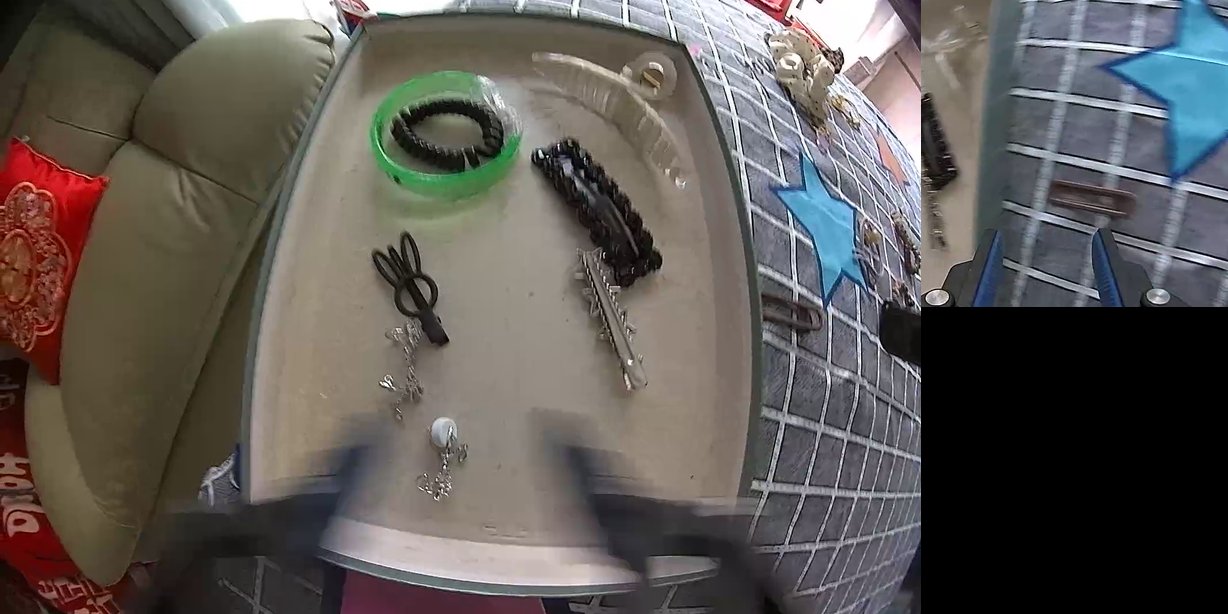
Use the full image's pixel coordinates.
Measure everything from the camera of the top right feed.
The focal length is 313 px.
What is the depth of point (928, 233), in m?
0.23
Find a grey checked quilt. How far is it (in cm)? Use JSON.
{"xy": [1206, 270], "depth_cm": 15.9}
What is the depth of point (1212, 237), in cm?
16.0
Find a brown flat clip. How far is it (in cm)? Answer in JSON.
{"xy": [1092, 197], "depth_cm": 19.1}
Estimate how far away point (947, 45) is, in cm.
21.4
